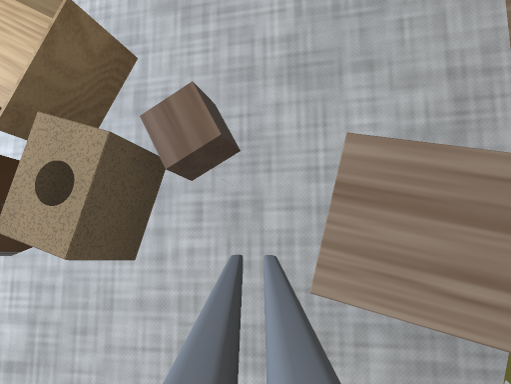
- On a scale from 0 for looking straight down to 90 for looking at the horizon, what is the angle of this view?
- 17 deg
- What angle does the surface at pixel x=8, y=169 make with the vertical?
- 0 deg
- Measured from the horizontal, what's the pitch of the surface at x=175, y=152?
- 0 deg
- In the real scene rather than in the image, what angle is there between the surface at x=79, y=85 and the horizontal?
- 90 deg
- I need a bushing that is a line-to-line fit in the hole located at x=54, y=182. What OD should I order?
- 22 mm
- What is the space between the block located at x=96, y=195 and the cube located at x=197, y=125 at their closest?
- 7 mm
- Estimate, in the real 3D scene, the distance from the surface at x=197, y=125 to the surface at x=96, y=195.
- 59 mm
